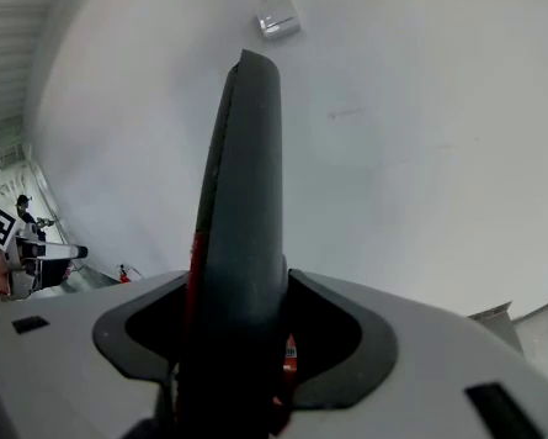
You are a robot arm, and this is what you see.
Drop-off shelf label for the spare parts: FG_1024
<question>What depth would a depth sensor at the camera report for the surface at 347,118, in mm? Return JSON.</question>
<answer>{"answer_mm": 409}</answer>
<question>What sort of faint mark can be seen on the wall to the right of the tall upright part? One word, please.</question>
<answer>Scuff</answer>
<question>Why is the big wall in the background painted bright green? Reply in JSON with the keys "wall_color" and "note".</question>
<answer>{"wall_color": "white", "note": "The wall is not bright green; it looks white or pale grey."}</answer>
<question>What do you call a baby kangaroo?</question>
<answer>A joey</answer>
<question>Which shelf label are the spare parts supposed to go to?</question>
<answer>The spare parts go to the shelf labelled FG_1024.</answer>
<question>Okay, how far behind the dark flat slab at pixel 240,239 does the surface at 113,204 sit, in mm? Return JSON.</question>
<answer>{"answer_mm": 829}</answer>
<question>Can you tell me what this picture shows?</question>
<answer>A close-up, wide-angle view of a dark grey gripper part rising in front of a pale table and a white wall, with some equipment off to the left.</answer>
